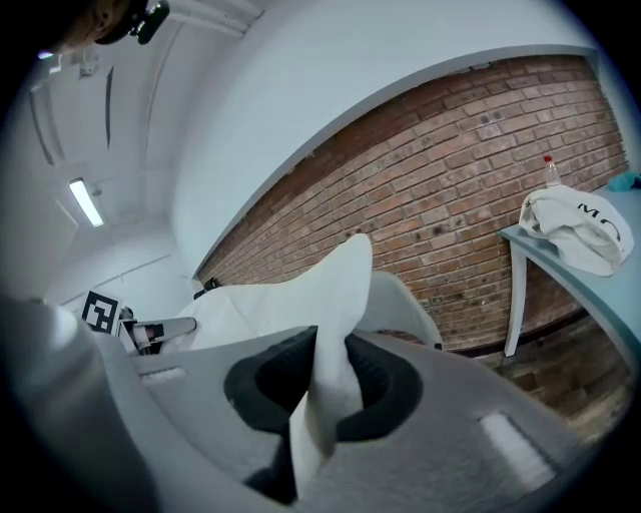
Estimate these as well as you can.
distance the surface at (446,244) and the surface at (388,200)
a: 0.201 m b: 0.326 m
b
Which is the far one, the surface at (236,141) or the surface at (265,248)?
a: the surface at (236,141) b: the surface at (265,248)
b
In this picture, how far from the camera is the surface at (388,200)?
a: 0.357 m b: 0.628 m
b
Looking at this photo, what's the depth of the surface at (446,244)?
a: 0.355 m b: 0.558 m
b
